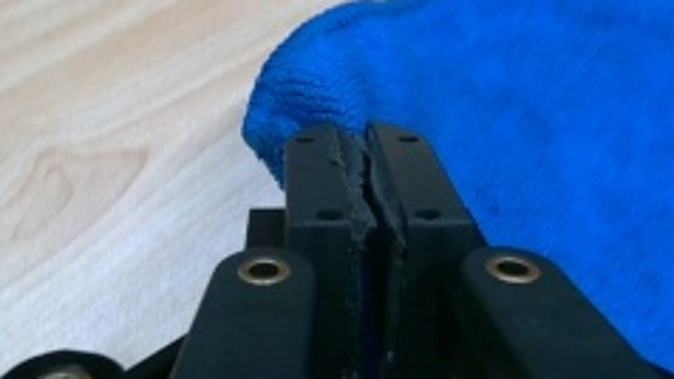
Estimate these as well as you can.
distance from camera to the point at (199, 363) (millimetres) = 61
the point at (281, 304) depth estimate (millimetres) = 71
viewer distance to the point at (256, 35) (millimetres) = 180
which farther the point at (621, 275) vs the point at (293, 219) = point at (621, 275)
